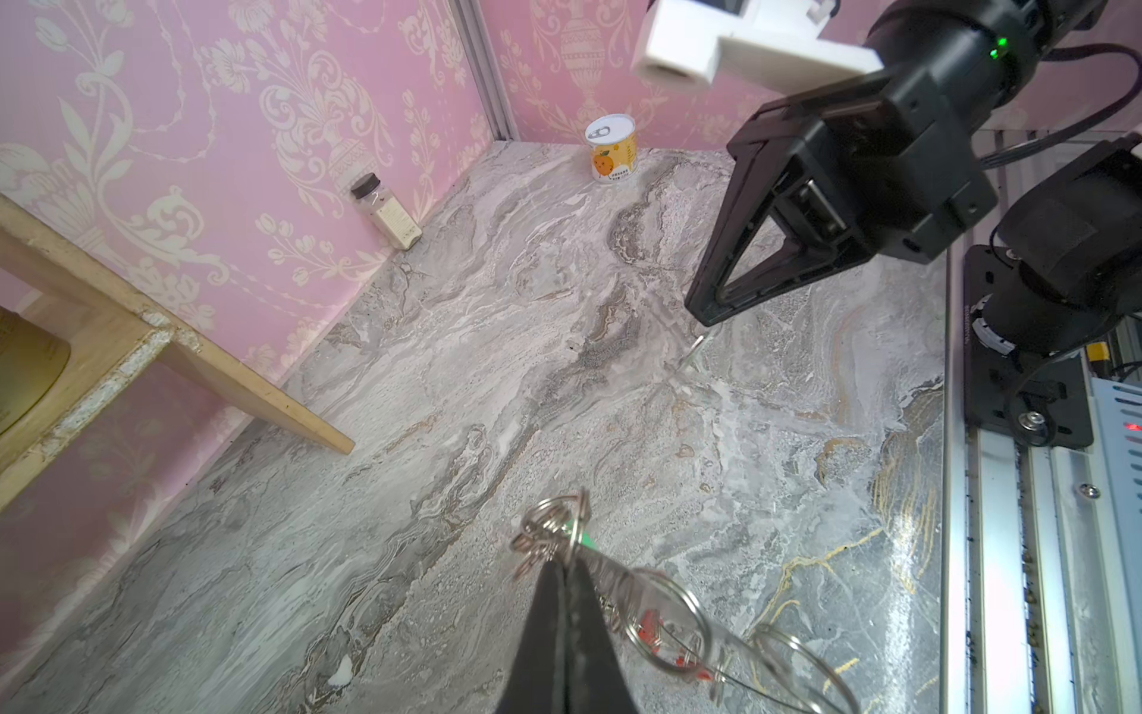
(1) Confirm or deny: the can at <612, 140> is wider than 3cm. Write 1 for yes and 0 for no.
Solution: 1
